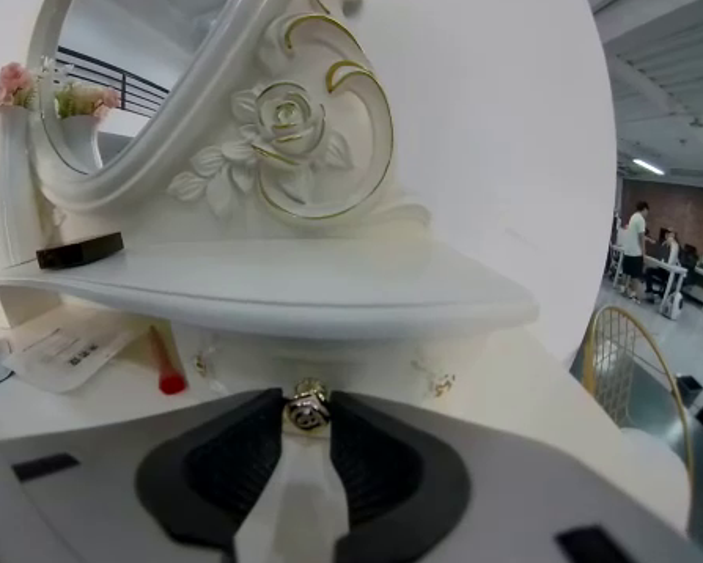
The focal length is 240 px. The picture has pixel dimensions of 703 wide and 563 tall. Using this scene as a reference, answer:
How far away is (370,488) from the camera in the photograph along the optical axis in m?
0.073

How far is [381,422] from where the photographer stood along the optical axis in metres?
0.077

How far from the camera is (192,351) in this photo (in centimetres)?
11.5

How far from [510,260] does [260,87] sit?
280 mm

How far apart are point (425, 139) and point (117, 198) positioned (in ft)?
1.020

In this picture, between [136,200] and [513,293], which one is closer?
[513,293]

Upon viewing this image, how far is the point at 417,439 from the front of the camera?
0.218 ft

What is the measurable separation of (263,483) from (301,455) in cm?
4.1

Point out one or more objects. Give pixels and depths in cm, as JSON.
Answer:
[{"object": "little gold drawer knob", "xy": [310, 409], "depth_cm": 10.2}, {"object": "red stick", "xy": [165, 365], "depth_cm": 14.6}]

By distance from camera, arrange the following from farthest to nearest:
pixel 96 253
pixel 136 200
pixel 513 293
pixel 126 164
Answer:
pixel 136 200 → pixel 126 164 → pixel 96 253 → pixel 513 293

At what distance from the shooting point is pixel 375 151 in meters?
0.172

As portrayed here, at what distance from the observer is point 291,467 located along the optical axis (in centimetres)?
11.2

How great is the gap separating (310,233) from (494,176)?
0.175 m

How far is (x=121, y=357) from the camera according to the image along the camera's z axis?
0.150 meters

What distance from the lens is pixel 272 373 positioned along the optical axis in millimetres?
111

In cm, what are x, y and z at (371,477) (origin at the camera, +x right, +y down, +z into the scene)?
(1.0, 7.2, 7.4)

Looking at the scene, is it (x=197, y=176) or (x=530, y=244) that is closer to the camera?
(x=197, y=176)

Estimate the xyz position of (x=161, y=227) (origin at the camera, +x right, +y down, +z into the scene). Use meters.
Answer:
(-0.197, -0.058, 0.198)
